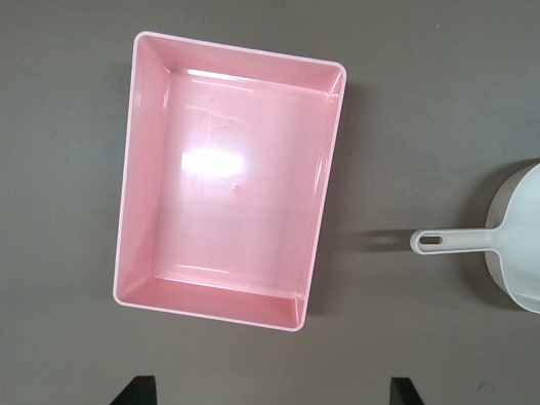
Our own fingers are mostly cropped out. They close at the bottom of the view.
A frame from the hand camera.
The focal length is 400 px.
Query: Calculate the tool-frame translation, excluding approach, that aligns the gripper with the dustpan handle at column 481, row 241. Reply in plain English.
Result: To line the gripper up with the dustpan handle at column 481, row 241 in its own frame, it should move 25.0 cm to the right and 4.3 cm up.
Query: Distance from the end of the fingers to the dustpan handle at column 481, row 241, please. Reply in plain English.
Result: The gap from the gripper tips to the dustpan handle at column 481, row 241 is around 44.2 cm.
